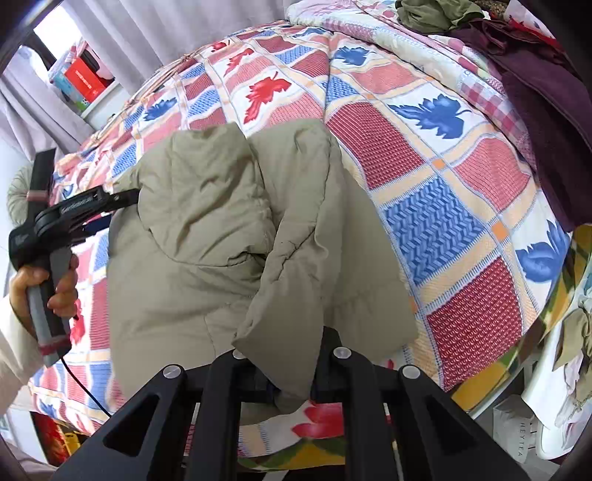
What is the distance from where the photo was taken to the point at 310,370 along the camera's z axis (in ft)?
0.23

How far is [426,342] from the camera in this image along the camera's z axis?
5.71 inches

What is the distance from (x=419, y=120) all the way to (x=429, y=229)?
0.668ft

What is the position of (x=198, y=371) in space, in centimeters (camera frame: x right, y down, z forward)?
(-3.3, 4.2, 6.9)

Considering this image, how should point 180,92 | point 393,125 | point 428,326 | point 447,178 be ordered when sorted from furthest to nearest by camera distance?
1. point 180,92
2. point 393,125
3. point 447,178
4. point 428,326

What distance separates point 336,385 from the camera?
6.4cm

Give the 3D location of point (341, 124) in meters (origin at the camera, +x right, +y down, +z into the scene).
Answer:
(0.072, -0.180, 0.276)

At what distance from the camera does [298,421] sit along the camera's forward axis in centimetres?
15.3

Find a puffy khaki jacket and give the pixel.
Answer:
[207,229]

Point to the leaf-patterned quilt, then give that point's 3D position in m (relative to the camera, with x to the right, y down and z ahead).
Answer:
[437,207], at (0.153, -0.047, 0.198)

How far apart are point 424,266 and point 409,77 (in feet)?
1.32

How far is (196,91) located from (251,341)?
28.56 inches

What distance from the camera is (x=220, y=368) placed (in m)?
0.07

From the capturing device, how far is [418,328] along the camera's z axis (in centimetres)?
15.5

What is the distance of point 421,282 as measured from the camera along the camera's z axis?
0.573ft

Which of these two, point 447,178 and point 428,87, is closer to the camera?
point 447,178

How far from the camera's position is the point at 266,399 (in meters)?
0.06

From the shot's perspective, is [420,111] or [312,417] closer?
[312,417]

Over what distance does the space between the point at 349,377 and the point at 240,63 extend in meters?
0.73
